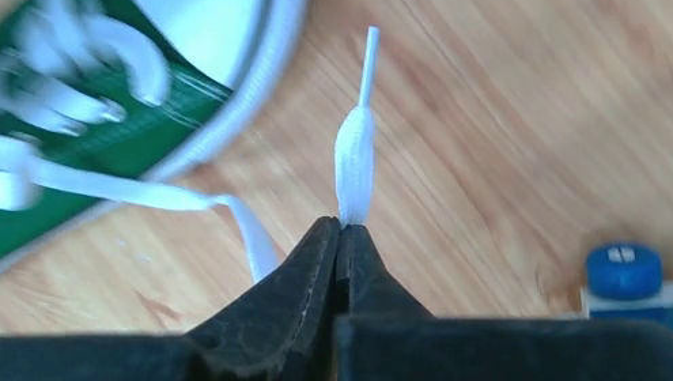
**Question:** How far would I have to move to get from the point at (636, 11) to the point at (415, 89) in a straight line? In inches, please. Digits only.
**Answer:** 3.5

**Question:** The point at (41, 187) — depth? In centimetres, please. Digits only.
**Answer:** 23.4

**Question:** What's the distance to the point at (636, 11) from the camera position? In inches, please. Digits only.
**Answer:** 8.3

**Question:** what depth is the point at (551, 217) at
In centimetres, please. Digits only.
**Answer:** 23.6

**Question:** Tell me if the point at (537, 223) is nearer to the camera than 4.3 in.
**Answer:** No.

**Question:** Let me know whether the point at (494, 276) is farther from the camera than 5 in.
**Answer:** Yes.

